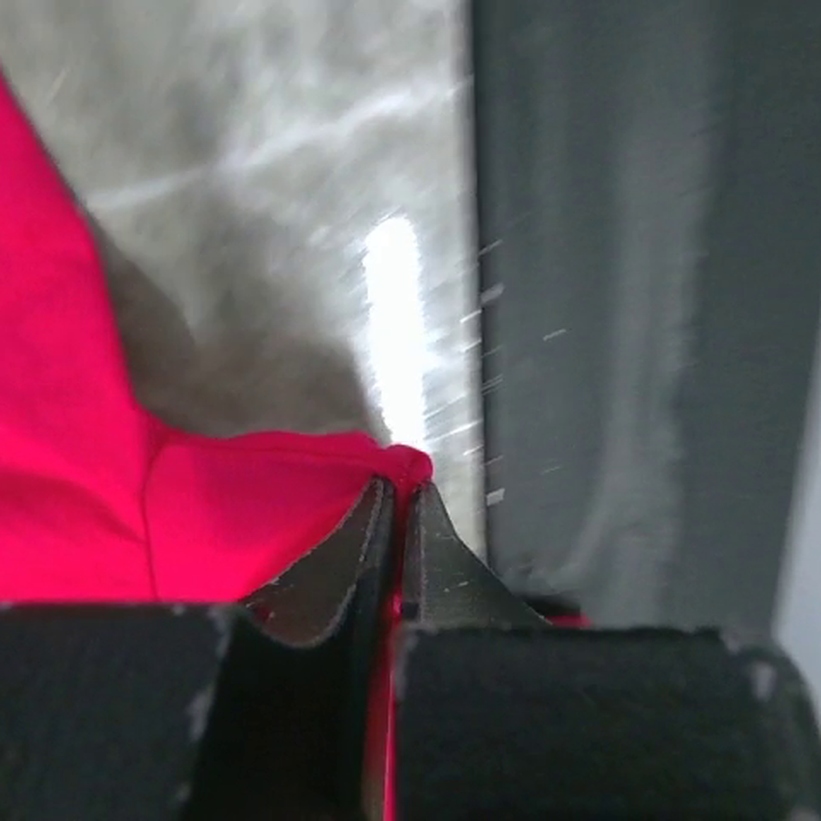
Left or right of the gripper: the red cloth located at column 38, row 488? Answer: Going by the photo, left.
How far should the end effector advance along its axis to be level with the red cloth? I need it in inches. Answer: 0.3 inches in the pointing direction.
